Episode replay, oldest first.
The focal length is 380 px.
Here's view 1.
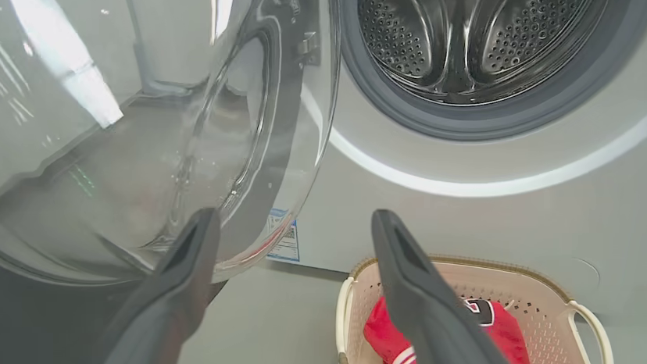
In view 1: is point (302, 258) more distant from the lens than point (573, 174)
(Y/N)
Y.
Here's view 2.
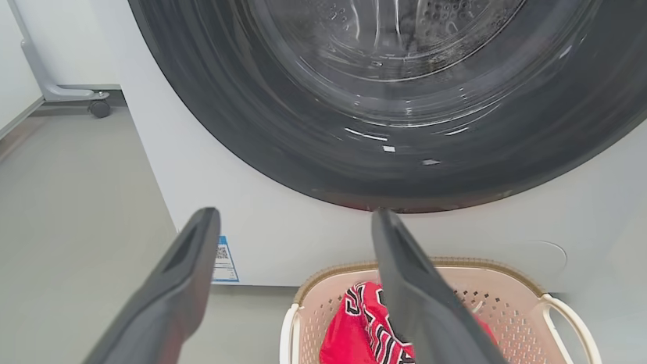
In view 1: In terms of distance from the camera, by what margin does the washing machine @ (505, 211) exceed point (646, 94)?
110 mm.
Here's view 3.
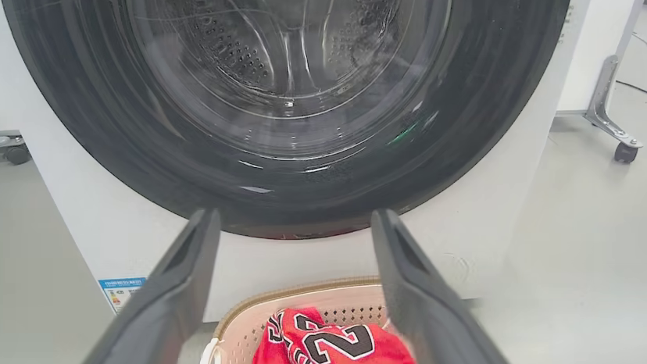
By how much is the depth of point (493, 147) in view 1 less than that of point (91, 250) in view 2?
165 mm.
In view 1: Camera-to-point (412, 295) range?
84 mm.
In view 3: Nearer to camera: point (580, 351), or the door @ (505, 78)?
The door @ (505, 78).
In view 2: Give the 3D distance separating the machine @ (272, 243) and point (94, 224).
399 mm.
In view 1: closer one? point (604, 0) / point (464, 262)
Point (604, 0).
